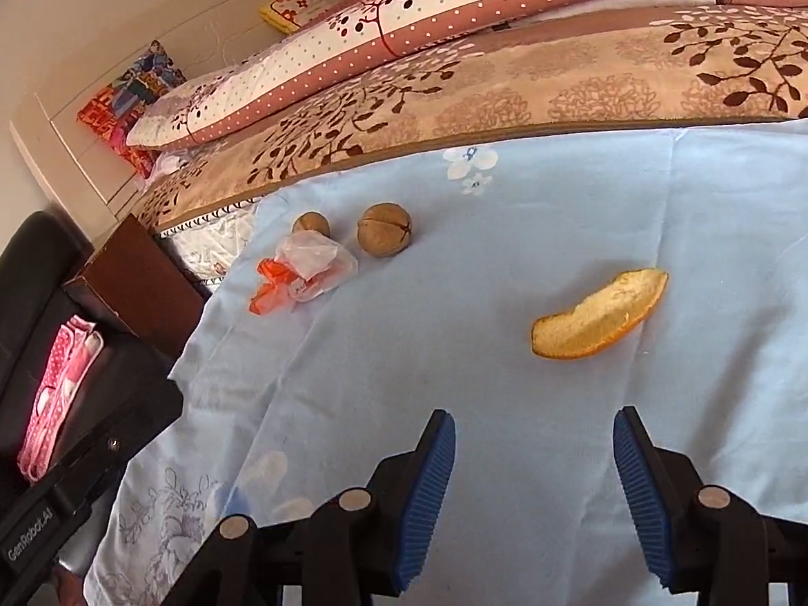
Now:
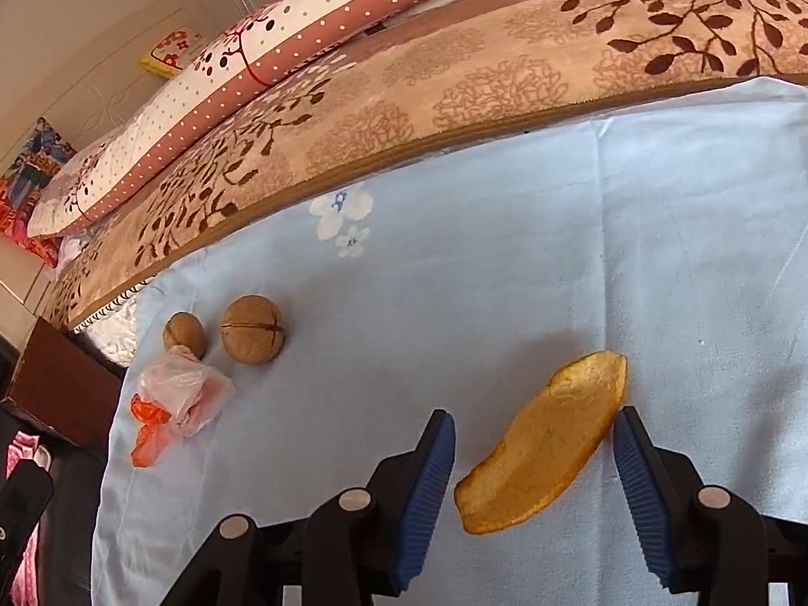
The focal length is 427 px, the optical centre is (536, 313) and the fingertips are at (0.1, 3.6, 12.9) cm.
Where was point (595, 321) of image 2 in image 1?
[649, 256]
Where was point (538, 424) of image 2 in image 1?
[599, 303]
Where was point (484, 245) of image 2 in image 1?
[579, 200]
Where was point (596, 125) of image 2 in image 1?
[674, 133]
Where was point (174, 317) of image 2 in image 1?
[306, 214]
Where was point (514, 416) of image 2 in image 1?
[584, 297]
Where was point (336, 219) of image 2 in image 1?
[465, 166]
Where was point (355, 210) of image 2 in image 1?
[482, 162]
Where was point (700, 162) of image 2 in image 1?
[743, 170]
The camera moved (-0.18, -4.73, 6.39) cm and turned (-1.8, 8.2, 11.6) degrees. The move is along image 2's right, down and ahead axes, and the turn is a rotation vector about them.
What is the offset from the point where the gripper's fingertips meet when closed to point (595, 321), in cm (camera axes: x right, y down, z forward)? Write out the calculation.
Same point in image 1: (649, 256)
Lens distortion: small
Without the rotation = (649, 256) rotated by (1.8, -8.2, -11.6) degrees = (572, 229)
Disparity in y = 229 - 321 = -92 px
Pixels from centre = 229 - 313 = -84 px
Depth = (focal length × move down - pixels from centre × move ahead) / disparity = (427 × (-4.73) - (-84) × 6.39) / (-92) = (-2019.71 - (-536.76)) / (-92) = -1482.95 / (-92) = 16.1 cm
Right of the camera = (x - centre x) × depth / focal length = (595 - 536) × 16.1 / 427 = 2.2 cm
Down from the camera = (y - centre y) × depth / focal length = (321 - 313) × 16.1 / 427 = 0.3 cm
Offset = (right, down, depth) - fingertips = (2.2, 0.3, 16.1) - (0.1, 3.6, 12.9) = (2.1, -3.3, 3.2) cm
Between the fingers? no
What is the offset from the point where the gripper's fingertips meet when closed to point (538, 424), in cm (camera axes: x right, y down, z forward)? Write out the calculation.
Same point in image 1: (599, 303)
Lens distortion: small
Without the rotation = (599, 303) rotated by (1.8, -8.2, -11.6) degrees = (533, 284)
Disparity in y = 284 - 424 = -140 px
Pixels from centre = 284 - 313 = -29 px
Depth = (focal length × move down - pixels from centre × move ahead) / disparity = (427 × (-4.73) - (-29) × 6.39) / (-140) = (-2019.71 - (-185.31)) / (-140) = -1834.4 / (-140) = 13.1 cm
Right of the camera = (x - centre x) × depth / focal length = (538 - 536) × 13.1 / 427 = 0.1 cm
Down from the camera = (y - centre y) × depth / focal length = (424 - 313) × 13.1 / 427 = 3.4 cm
Offset = (right, down, depth) - fingertips = (0.1, 3.4, 13.1) - (0.1, 3.6, 12.9) = (0.0, -0.2, 0.2) cm
Between the fingers? yes
